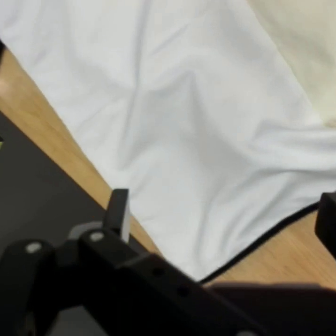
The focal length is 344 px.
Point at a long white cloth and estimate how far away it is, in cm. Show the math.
Pixel: (180, 116)
Endpoints: (83, 152), (256, 18)
Size in pixels = sqrt((256 - 83)^2 + (152 - 18)^2) = 219 px
Real size ≈ 28.8 cm
Distance = focal length * real size / size in pixels = 344 * 28.8 / 219 = 45.2 cm
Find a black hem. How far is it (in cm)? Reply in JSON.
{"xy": [279, 225], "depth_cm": 41.9}
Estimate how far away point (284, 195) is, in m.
0.40
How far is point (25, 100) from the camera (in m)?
0.52
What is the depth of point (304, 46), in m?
0.36
